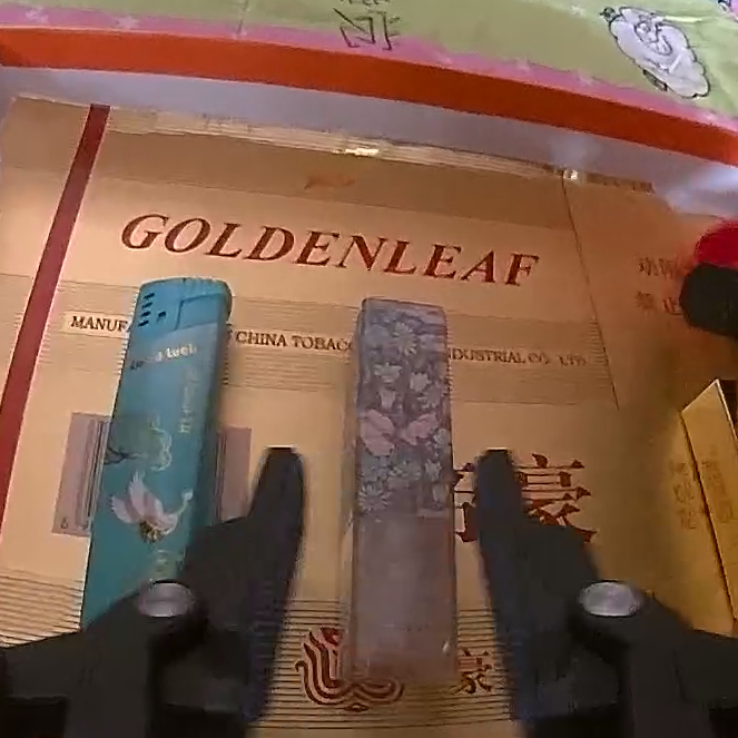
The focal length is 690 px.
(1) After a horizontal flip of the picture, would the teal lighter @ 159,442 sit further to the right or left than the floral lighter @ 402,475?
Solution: right
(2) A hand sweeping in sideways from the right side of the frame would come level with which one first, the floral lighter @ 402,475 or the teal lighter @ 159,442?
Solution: the floral lighter
